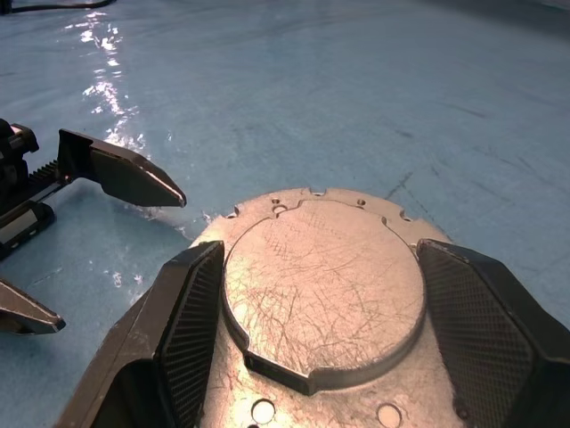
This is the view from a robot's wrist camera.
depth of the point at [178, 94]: 12 inches
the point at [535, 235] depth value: 7 inches
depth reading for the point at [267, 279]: 4 inches
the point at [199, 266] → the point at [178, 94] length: 10 inches
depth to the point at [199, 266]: 3 inches
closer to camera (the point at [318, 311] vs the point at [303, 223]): The point at [318, 311]
